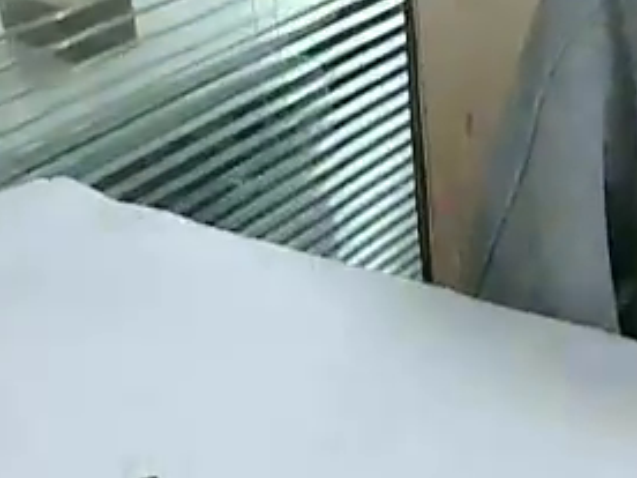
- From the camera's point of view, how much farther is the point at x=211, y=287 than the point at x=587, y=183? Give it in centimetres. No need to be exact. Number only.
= 11
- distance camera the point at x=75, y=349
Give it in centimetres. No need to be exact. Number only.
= 58
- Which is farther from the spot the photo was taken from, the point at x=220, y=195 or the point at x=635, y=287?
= point at x=220, y=195
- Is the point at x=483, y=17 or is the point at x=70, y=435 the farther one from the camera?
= point at x=483, y=17
